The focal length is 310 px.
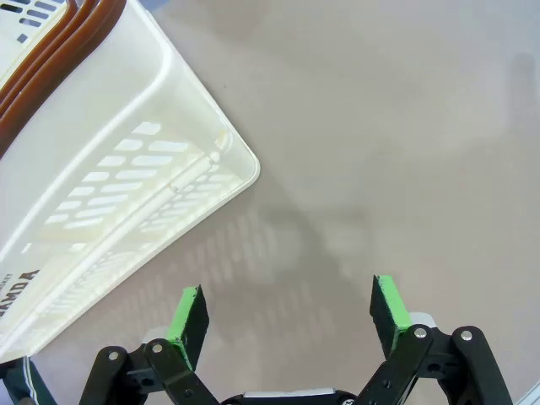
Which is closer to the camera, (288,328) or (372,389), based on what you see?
(372,389)

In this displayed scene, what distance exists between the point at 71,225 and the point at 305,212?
173 millimetres

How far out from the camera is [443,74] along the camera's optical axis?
0.238 meters

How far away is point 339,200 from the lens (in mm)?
244

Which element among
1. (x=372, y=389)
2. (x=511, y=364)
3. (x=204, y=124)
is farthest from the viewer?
(x=511, y=364)

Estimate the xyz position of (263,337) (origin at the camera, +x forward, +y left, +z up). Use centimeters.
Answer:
(24.2, 0.6, -10.9)

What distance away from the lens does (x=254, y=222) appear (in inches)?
9.96

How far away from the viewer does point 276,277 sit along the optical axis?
0.805 ft

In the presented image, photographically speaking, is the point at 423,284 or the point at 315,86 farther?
the point at 315,86

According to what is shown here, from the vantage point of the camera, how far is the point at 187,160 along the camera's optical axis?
159 mm

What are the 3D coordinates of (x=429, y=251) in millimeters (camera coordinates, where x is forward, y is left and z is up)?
(227, -130, -37)

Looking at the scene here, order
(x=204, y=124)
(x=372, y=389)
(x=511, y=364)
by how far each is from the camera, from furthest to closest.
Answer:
(x=511, y=364) > (x=204, y=124) > (x=372, y=389)

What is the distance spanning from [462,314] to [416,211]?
0.101 meters

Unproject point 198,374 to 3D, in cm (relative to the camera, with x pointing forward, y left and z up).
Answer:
(24.3, 6.5, -15.0)

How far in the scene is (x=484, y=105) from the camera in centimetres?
22.9

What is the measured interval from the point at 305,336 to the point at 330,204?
4.35 inches

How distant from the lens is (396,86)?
245 millimetres

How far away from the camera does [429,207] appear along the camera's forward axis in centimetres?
23.1

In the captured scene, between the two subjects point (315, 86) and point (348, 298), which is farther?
point (315, 86)

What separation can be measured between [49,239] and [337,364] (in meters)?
0.229

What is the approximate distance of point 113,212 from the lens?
153 mm

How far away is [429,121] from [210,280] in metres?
0.236

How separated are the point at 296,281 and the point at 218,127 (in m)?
0.140
